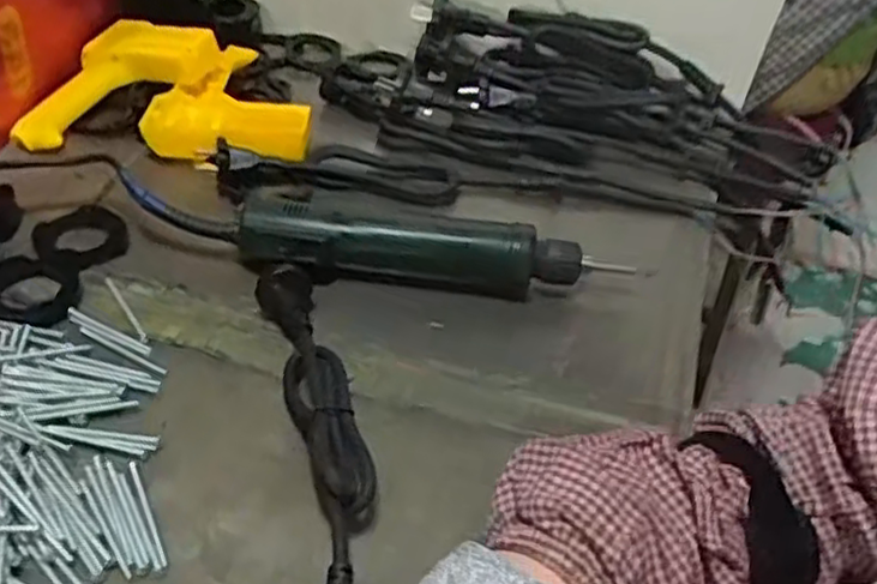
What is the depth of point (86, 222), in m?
0.547
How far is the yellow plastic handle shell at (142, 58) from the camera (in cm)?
64.8
